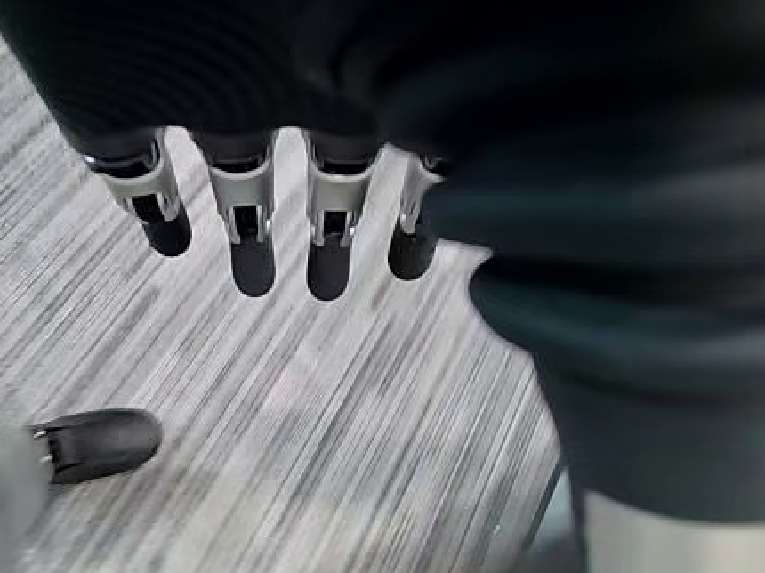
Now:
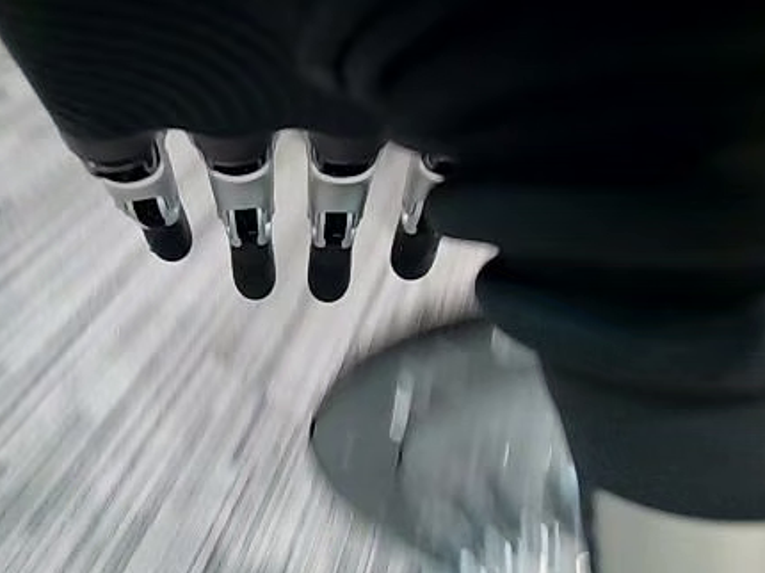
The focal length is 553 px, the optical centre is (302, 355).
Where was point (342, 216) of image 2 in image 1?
on the gripper
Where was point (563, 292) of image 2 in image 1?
on the gripper
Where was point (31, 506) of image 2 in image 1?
[181, 331]
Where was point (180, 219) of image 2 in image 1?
on the gripper
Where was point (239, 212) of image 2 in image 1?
on the gripper
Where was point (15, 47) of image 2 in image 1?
on the gripper
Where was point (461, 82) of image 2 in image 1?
on the gripper
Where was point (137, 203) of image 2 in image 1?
on the gripper
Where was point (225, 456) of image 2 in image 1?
[363, 305]
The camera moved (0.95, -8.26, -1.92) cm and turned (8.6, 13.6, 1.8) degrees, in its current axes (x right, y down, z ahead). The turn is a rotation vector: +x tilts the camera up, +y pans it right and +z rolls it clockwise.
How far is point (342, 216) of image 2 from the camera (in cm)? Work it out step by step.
Match in image 1: it moves with the camera, so can't triangulate
Estimated depth ≈ 14.8 cm
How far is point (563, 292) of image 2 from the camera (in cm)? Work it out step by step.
Match in image 1: it moves with the camera, so can't triangulate
Estimated depth ≈ 6.5 cm
